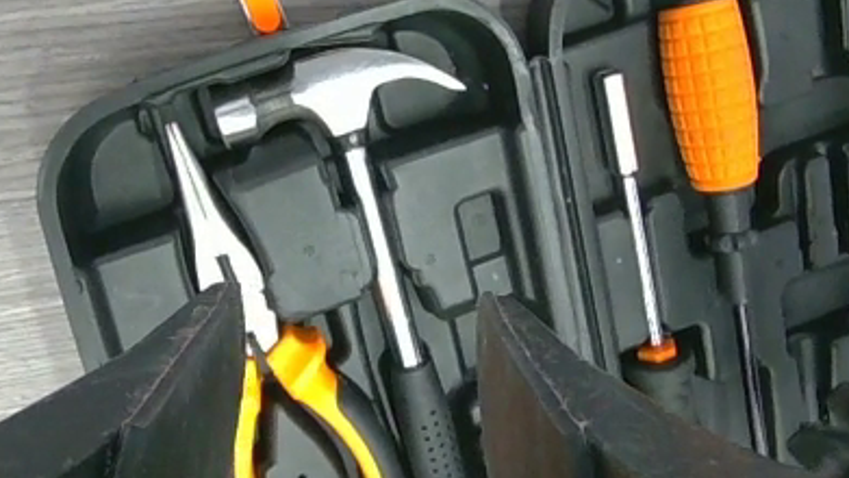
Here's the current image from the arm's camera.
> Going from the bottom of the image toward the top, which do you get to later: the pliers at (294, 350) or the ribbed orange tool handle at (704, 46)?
The ribbed orange tool handle.
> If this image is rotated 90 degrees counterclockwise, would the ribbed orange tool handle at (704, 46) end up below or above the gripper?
Above.
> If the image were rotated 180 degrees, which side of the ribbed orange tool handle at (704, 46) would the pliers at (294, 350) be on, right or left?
Right.
